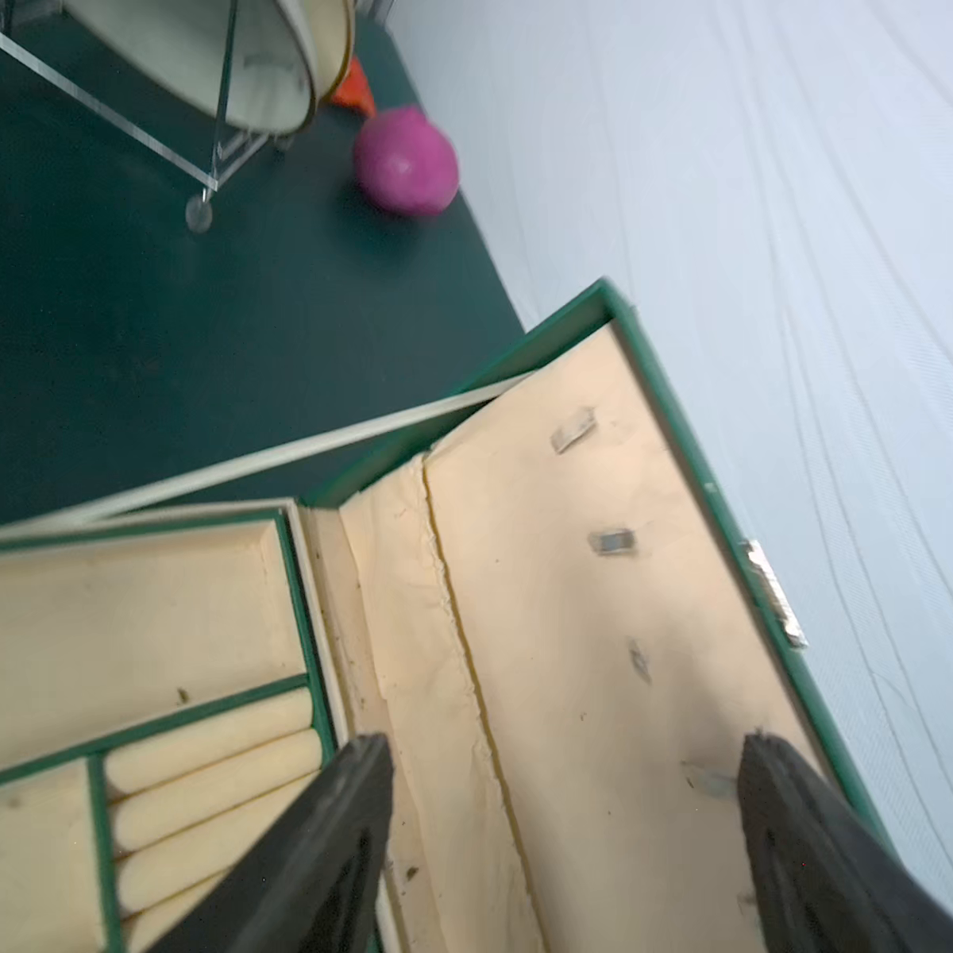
1. How far left/right must the TCP travel to sit in line with the pink ball at pixel (407,162)?
Left: 4.9 inches
2. What forward distance along the approach axis separates the fingertips from the pink ball at pixel (407,162)?
16.3 inches
3. How far should the fingers shift up or down, in the wrist frame, to be in line with the pink ball at pixel (407,162)?
Up: 3.9 inches
